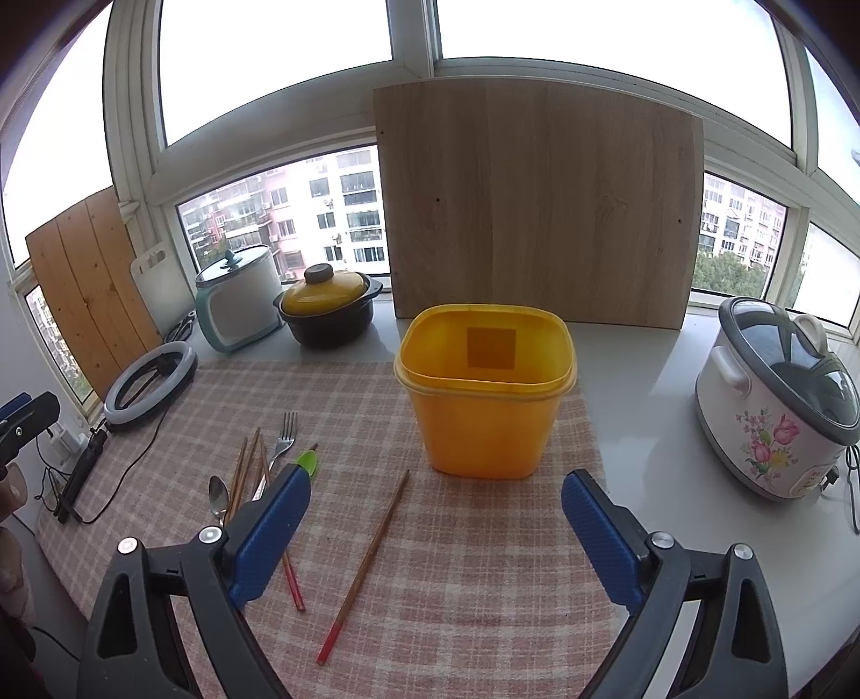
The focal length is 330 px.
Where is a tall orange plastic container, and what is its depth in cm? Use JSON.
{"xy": [500, 391], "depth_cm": 22.8}
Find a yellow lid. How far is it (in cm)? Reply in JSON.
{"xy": [327, 290], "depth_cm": 49.7}
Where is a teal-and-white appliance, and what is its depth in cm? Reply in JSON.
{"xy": [237, 290], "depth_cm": 50.8}
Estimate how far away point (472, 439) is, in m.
0.278
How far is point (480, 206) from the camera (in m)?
0.464
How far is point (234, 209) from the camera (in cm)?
61.2
